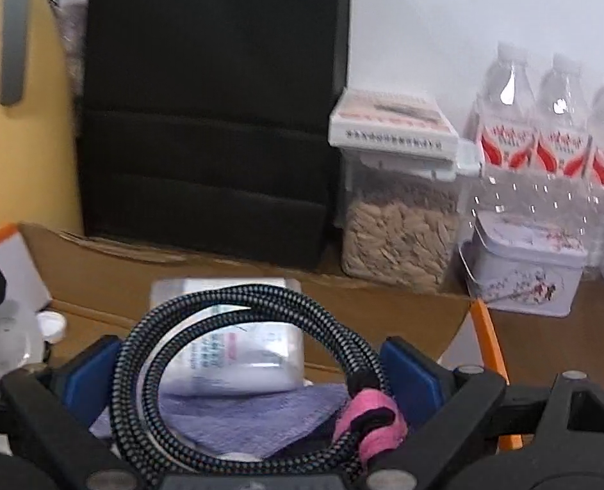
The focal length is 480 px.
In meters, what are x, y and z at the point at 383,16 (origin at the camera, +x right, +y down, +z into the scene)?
(0.088, -0.231, 0.441)

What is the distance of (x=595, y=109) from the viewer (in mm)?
412

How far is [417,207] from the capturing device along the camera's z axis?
39.0 centimetres

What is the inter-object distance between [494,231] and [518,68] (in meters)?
0.165

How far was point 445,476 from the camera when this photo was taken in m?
0.062

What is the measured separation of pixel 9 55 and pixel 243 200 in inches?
9.32

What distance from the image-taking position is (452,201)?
1.250 ft

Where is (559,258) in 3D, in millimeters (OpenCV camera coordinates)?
(225, 13, 371)

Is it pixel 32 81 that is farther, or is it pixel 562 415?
pixel 32 81

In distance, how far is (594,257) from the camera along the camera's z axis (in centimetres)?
45.1

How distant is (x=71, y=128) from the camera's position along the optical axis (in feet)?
1.228

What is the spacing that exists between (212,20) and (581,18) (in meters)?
0.375

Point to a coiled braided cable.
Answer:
(150,364)

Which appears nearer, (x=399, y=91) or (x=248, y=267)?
(x=248, y=267)

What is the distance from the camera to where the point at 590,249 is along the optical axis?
1.446 feet

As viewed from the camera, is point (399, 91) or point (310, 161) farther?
point (399, 91)

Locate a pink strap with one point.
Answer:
[385, 439]

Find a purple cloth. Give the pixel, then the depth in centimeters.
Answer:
(253, 416), 21.6 centimeters

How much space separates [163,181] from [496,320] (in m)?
0.328

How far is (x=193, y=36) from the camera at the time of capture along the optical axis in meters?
0.382
